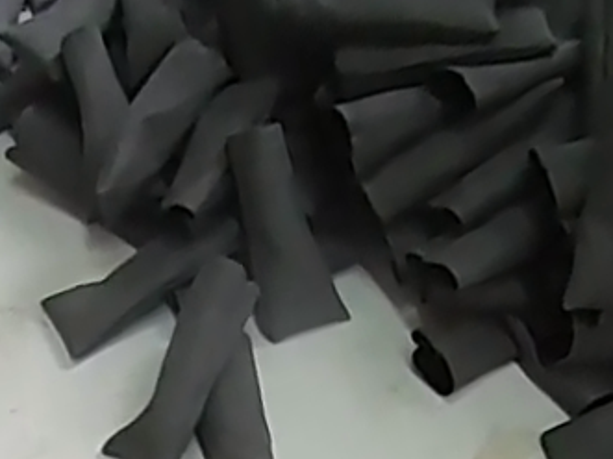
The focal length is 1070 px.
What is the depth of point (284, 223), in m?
0.53
